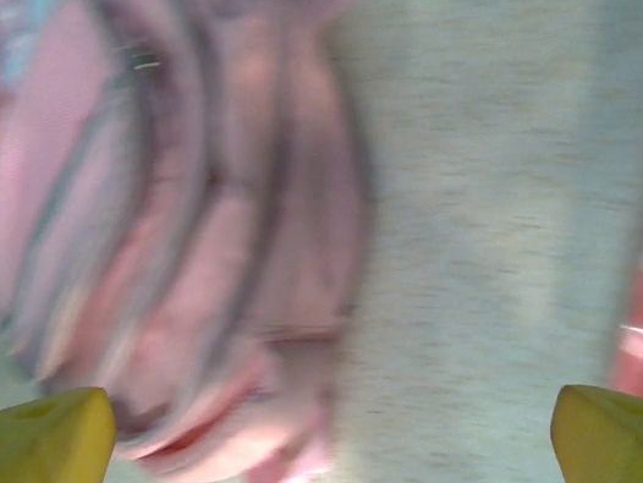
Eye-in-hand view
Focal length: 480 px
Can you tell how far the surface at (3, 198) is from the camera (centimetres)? Roughly 31.8 centimetres.
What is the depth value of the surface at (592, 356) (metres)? Estimated at 0.199 metres.
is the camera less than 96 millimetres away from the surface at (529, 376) Nope
